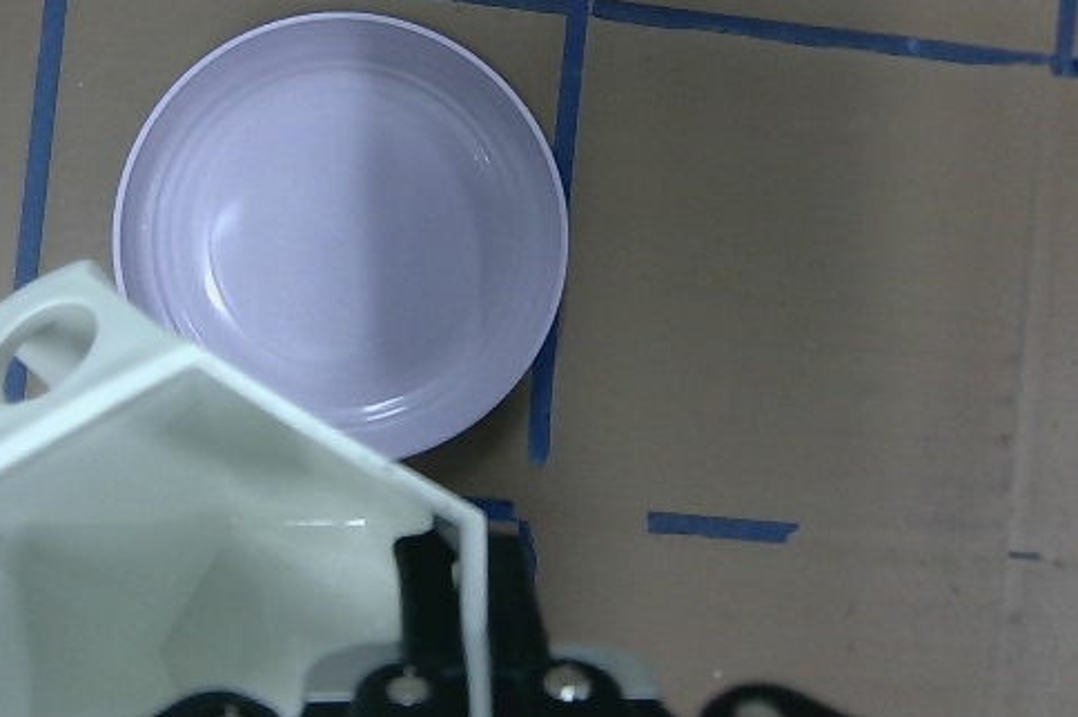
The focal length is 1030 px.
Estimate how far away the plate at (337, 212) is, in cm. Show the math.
True size ≈ 19.7 cm
Edge pixels: (164, 98), (550, 326)
Apparent size = √((550 − 164)² + (326 − 98)²) = 448 px
Distance = focal length × true size / apparent size = 1030 × 19.7 / 448 = 45.3 cm
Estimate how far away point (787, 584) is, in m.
0.493
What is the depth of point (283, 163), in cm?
46.9
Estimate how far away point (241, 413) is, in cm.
18.3
